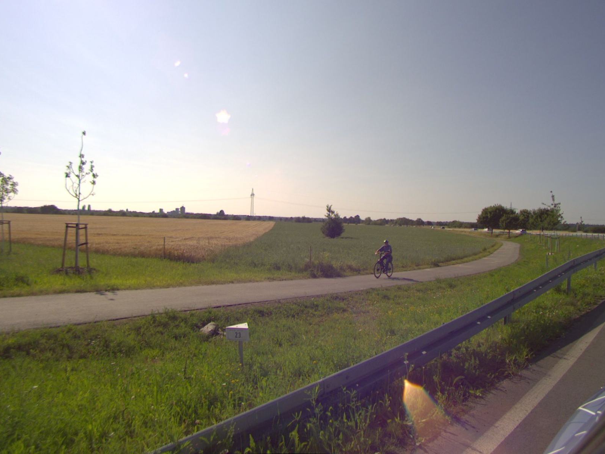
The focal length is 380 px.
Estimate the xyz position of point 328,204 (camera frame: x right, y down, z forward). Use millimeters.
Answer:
(5251, -4299, 76442)

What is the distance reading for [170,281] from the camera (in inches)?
470

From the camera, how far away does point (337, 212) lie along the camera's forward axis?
254ft

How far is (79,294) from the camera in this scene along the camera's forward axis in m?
9.21

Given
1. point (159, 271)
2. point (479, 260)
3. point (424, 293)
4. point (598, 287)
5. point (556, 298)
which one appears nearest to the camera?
point (556, 298)

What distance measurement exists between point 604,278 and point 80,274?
15748 millimetres

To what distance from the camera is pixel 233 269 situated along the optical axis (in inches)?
655

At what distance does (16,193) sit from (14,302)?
1619cm

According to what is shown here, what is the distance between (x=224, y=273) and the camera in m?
14.6

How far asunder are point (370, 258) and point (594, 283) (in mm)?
15548

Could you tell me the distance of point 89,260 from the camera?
55.5ft

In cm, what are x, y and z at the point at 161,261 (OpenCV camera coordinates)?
(-693, 162, 1821)

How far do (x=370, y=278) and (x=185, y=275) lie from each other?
780 centimetres

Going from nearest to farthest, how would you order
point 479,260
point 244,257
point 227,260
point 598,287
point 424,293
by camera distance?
1. point 598,287
2. point 424,293
3. point 227,260
4. point 244,257
5. point 479,260

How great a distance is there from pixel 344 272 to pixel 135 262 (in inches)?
382

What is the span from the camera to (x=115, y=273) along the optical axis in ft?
44.4

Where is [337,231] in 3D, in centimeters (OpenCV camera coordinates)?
(699, 84, 7520)

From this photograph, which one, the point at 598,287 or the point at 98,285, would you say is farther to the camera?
the point at 98,285

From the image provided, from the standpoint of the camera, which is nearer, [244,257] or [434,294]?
[434,294]

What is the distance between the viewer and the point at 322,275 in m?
16.4

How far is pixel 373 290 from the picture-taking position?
40.3 ft

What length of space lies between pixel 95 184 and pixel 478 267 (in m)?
23.1

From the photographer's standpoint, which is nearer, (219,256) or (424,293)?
(424,293)
